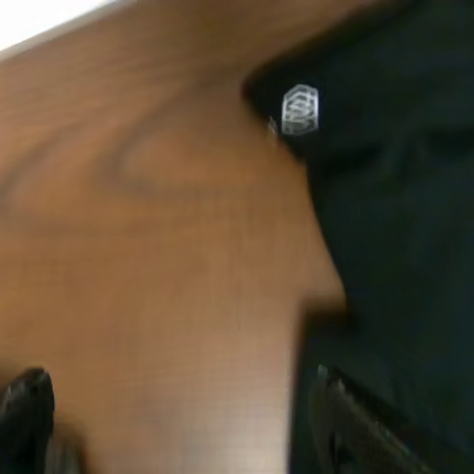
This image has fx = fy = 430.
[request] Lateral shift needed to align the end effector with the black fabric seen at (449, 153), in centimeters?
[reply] 14.0 cm to the right.
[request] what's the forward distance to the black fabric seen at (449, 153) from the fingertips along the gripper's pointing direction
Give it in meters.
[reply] 0.147 m.
